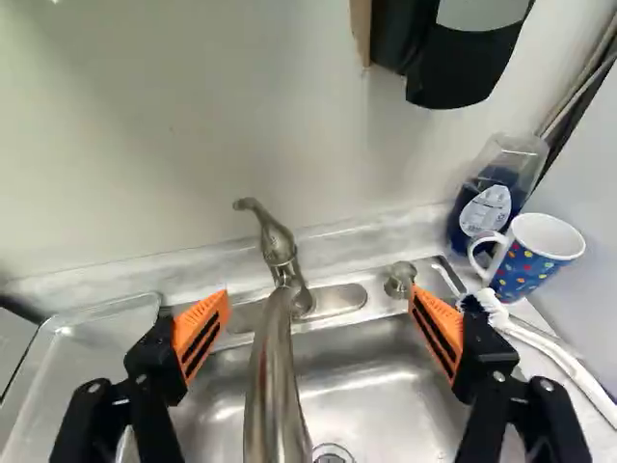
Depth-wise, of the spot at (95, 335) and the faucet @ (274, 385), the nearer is the faucet @ (274, 385).
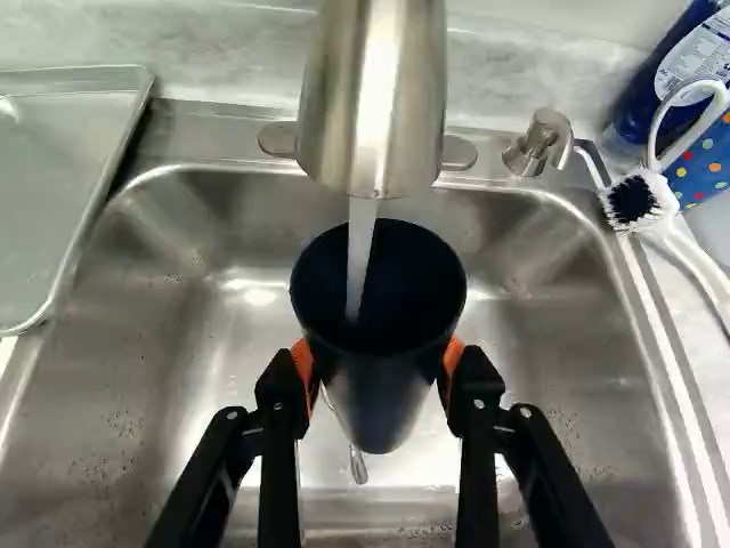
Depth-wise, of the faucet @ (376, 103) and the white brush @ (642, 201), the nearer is the faucet.
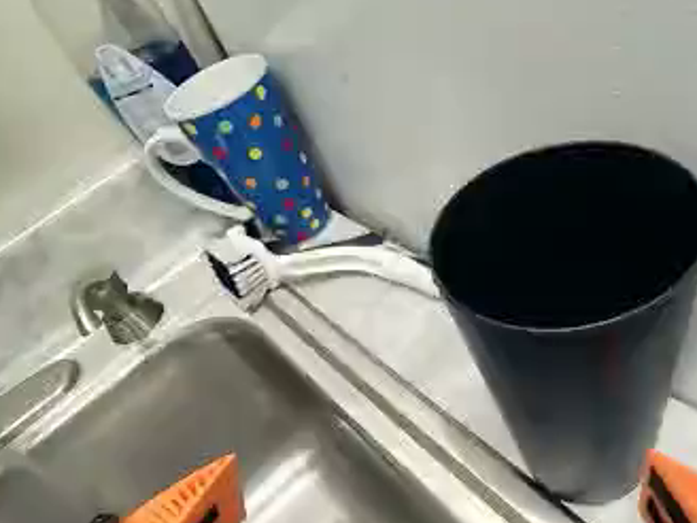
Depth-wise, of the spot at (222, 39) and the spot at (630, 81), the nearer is the spot at (630, 81).
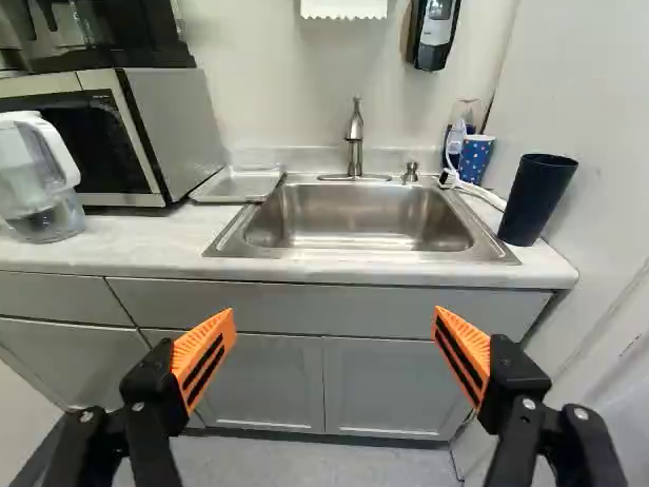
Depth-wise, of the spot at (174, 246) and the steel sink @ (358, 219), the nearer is the spot at (174, 246).
